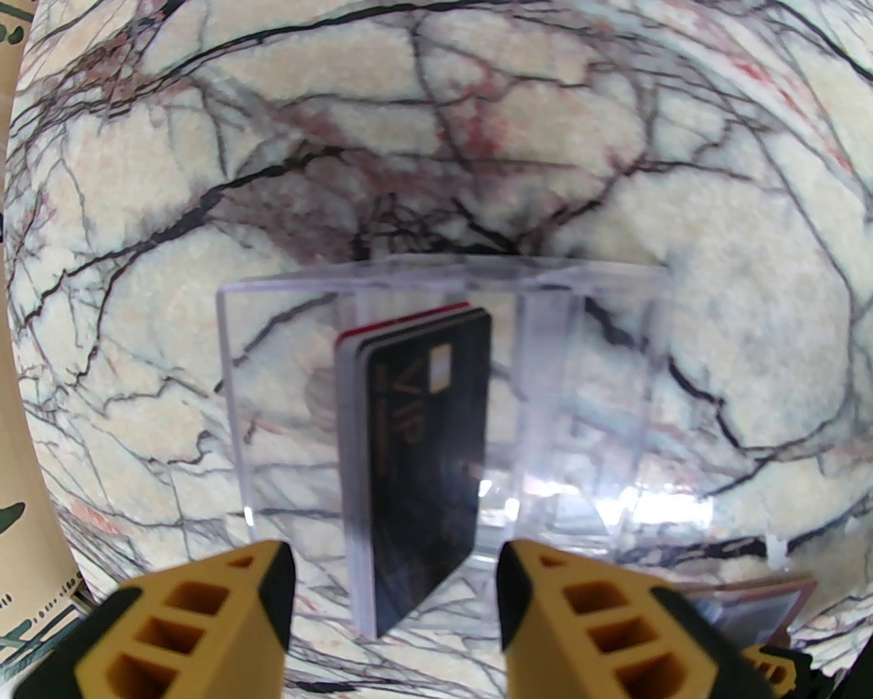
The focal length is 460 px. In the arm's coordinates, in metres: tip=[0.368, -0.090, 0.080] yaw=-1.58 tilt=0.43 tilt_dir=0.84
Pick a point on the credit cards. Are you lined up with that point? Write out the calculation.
Credit cards: pixel (423, 465)
Where the gripper would land: (381, 530)
Error right in the image ~ 0.005 m
Error up in the image ~ 0.009 m
Image right, in the arm's axes = (cos(yaw), sin(yaw)) = (cos(-1.58), sin(-1.58)) = (-0.009, -1.000)
Image up, in the arm's axes = (-sin(yaw), cos(yaw)) = (1.000, -0.009)
Move = error right * image right + error up * image up = 0.005 * (-0.009, -1.000) + 0.009 * (1.000, -0.009) = (0.009, -0.005) m
Target = tip + move = (0.368, -0.090) + (0.009, -0.005) = (0.377, -0.095) m
Length of the move = sqrt(0.009**2 + (-0.005)**2) = 0.010 m
Lined up (within 0.02 m)? 0.010 < 0.02, so yes
